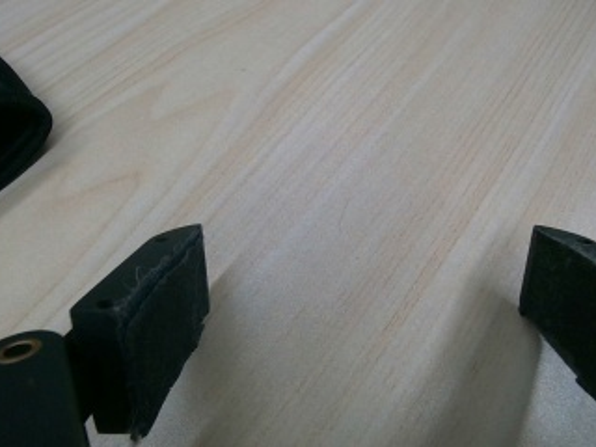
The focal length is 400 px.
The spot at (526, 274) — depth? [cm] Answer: roughly 8.7 cm
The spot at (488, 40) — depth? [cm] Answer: roughly 15.0 cm
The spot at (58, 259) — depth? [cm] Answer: roughly 11.6 cm
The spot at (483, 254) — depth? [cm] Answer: roughly 10.9 cm
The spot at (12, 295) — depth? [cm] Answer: roughly 11.2 cm
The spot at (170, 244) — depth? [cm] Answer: roughly 7.9 cm
